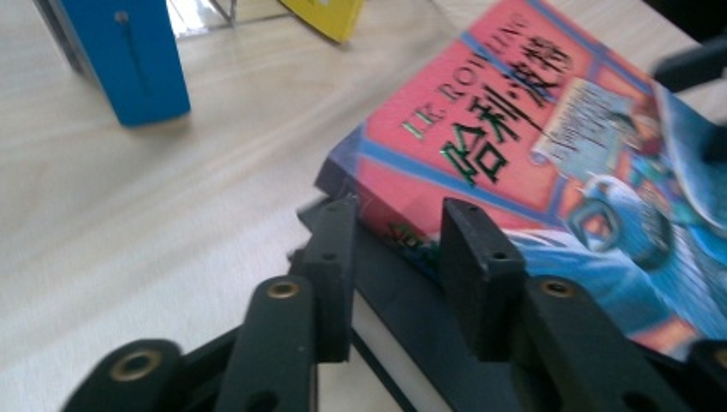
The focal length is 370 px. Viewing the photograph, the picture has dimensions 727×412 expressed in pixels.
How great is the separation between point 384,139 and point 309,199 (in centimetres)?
6.6

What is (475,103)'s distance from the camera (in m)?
0.14

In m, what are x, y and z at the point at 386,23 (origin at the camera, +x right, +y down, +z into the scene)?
(0.015, -0.124, 0.252)

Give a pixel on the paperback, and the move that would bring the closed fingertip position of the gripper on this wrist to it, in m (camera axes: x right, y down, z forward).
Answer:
[530,162], offset (0.053, -0.024, 0.025)

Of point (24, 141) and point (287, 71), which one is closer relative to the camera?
point (24, 141)

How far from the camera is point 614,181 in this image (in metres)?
0.15

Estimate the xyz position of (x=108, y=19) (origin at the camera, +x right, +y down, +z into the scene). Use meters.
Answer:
(-0.079, -0.058, 0.114)

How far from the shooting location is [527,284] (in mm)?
69

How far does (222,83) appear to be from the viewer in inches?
7.26

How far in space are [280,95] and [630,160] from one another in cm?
16.5

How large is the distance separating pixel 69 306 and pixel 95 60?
0.08m

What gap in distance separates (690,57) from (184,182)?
0.838 feet

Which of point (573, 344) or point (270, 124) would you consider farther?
point (270, 124)

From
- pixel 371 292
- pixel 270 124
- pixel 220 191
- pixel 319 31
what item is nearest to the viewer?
pixel 371 292

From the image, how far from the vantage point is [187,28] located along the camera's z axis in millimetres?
195

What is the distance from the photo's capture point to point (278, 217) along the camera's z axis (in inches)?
6.24

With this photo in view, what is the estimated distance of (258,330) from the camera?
58 mm

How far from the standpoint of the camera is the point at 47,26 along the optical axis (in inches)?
6.64
